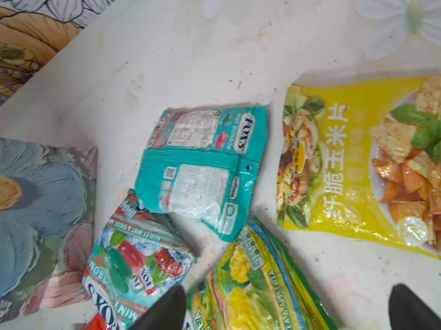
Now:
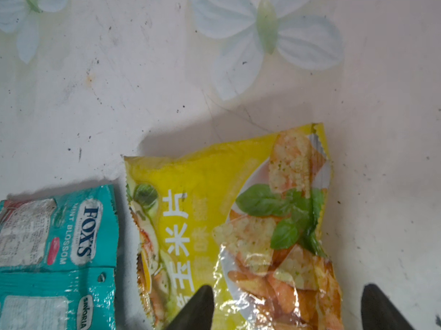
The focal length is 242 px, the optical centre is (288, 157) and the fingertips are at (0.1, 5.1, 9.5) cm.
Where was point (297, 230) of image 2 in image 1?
[428, 139]
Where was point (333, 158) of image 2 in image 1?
out of view
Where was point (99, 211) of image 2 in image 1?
[253, 123]
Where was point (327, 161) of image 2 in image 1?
out of view
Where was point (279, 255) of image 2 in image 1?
[413, 152]
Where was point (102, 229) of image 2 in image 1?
[253, 135]
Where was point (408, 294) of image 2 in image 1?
out of view
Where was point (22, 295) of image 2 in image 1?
[195, 164]
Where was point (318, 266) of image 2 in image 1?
[435, 170]
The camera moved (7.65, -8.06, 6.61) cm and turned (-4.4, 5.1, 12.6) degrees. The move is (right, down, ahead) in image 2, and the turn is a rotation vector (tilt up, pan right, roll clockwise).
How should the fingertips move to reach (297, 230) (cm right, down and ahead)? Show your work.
Match in image 1: (428, 139)
Lens distortion: small
With the camera's turn undone = (428, 139) rotated by (4.4, -5.1, -12.6) degrees = (393, 95)
Parallax in y = 95 − 230 = -135 px
Pixels from centre = 95 − 157 = -62 px
Depth = (focal length × move down − pixels from centre × move ahead) / parallax = (242 × (-8.06) − (-62) × 6.61) / (-135) = (-1950.52 − (-409.82)) / (-135) = -1540.7 / (-135) = 11.4 cm
Right of the camera ≈ 0.4 cm
Down from the camera ≈ 3.2 cm
Offset = (right, down, depth) − fingertips = (0.4, 3.2, 11.4) − (0.1, 5.1, 9.5) = (0.3, -1.9, 1.9) cm
Is that point where the fingertips would close? no
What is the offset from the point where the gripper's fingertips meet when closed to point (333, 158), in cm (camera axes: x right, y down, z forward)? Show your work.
Match in image 1: out of view, so can't triangulate
Depth ≈ 13.8 cm
Right of the camera = (x − centre x) × depth / focal length = (333 − 288) × 13.8 / 242 = 2.6 cm
Down from the camera = (y − centre y) × depth / focal length = (158 − 157) × 13.8 / 242 = 0.1 cm
Offset = (right, down, depth) − fingertips = (2.6, 0.1, 13.8) − (0.1, 5.1, 9.5) = (2.5, -5.0, 4.3) cm
Is that point where the fingertips would close? no
